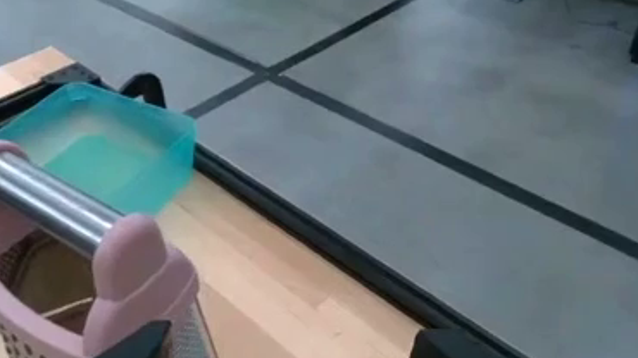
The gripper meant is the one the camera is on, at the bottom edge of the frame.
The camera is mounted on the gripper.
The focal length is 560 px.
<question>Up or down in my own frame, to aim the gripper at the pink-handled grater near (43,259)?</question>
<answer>Down</answer>
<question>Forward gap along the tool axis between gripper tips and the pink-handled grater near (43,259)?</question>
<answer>~21.4 centimeters</answer>
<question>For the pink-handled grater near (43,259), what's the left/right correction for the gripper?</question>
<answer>Left: 12.9 centimeters</answer>
